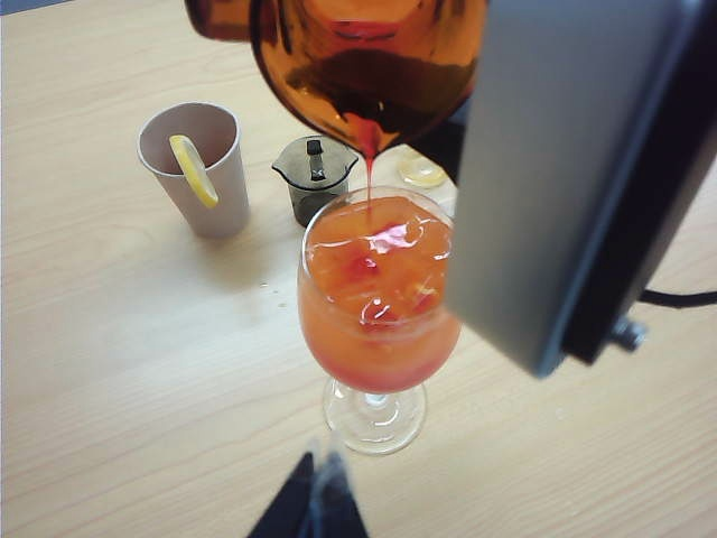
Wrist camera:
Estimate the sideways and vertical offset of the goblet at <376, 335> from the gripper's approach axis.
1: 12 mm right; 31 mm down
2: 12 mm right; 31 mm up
1: 12 mm right; 31 mm down

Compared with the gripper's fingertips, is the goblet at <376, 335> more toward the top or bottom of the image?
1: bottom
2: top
2: top

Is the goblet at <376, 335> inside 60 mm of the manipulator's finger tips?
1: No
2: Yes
1: No

